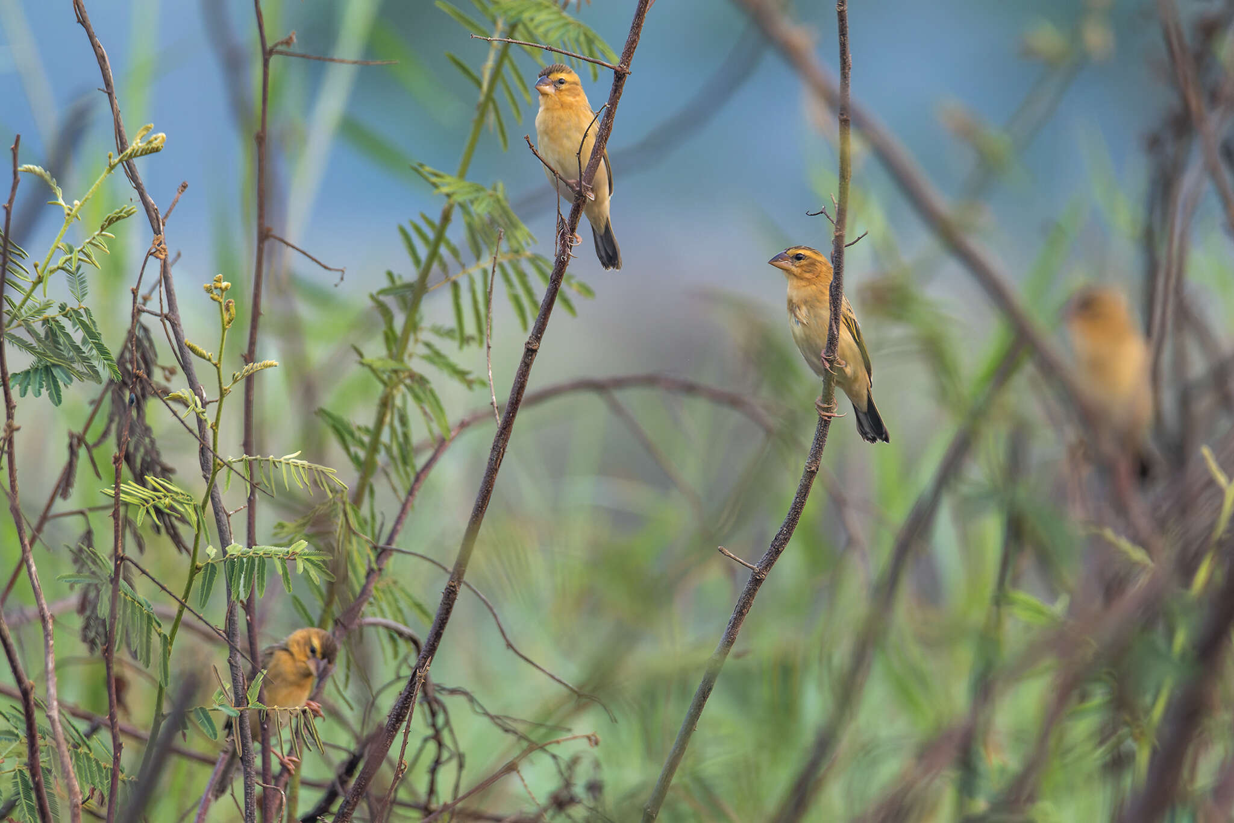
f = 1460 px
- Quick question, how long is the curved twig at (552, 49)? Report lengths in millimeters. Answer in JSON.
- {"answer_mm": 97}
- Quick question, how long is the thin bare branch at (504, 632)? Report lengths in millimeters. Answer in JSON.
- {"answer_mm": 189}
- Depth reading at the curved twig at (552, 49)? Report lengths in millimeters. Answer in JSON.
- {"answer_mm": 874}
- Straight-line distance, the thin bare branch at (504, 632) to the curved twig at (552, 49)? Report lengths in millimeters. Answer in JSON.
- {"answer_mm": 363}
